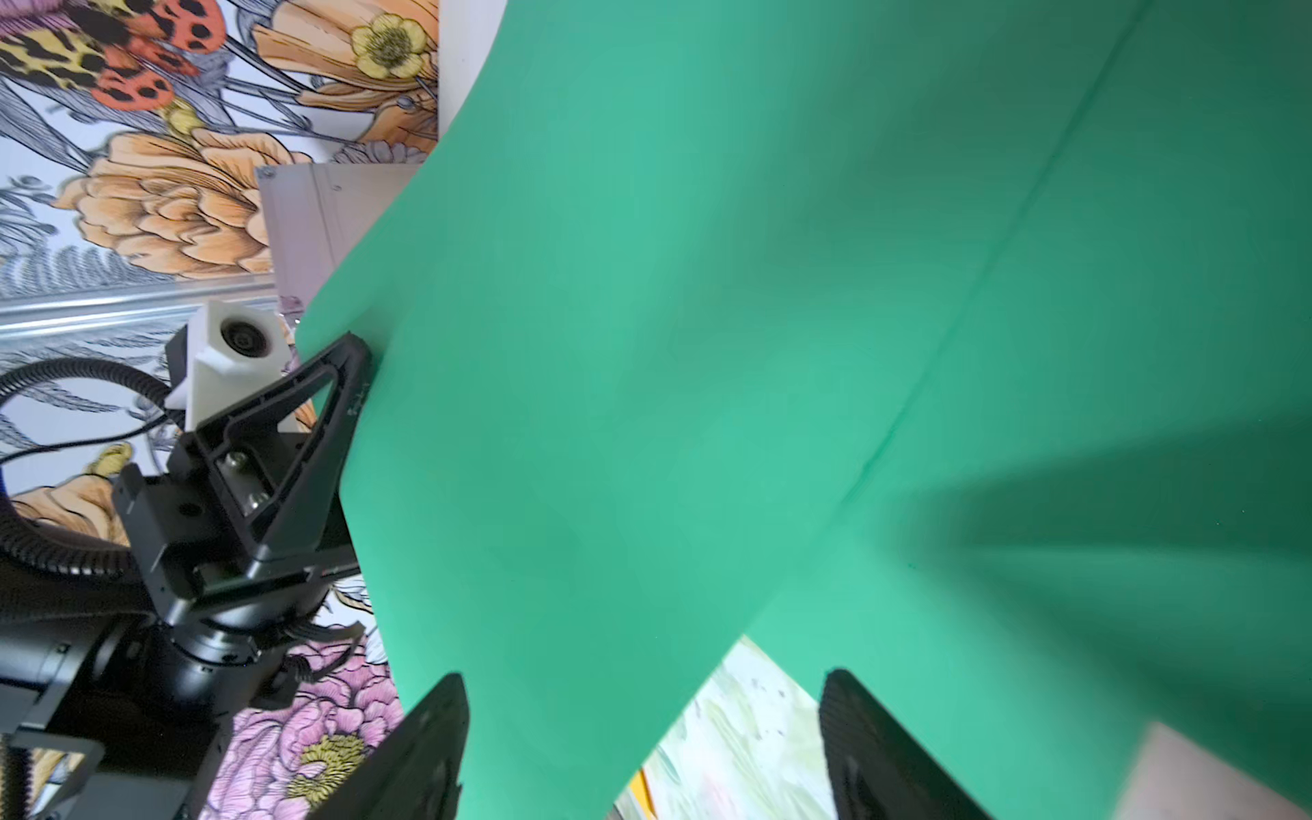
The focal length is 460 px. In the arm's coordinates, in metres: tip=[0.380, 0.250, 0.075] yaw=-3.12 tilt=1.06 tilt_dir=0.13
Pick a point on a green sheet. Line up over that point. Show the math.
Green sheet: at (667, 277)
Spot straight below the gripper: (857, 567)
Error right in the picture ≈ -0.068 m
Error up in the picture ≈ 0.057 m
Picture right, in the arm's axes = (cos(yaw), sin(yaw)) = (cos(-3.12), sin(-3.12)) = (-1.000, -0.022)
Picture up, in the arm's axes = (-sin(yaw), cos(yaw)) = (0.022, -1.000)
Move = error right × picture right + error up × picture up = -0.068 × (-1.000, -0.022) + 0.057 × (0.022, -1.000) = (0.069, -0.056) m
New position = tip + move = (0.380, 0.250) + (0.069, -0.056) = (0.449, 0.194) m
Length of the move = √(0.069² + (-0.056)²) = 0.089 m
Lined up to begin with (within 0.02 m)? 0.089 ≥ 0.02, so no
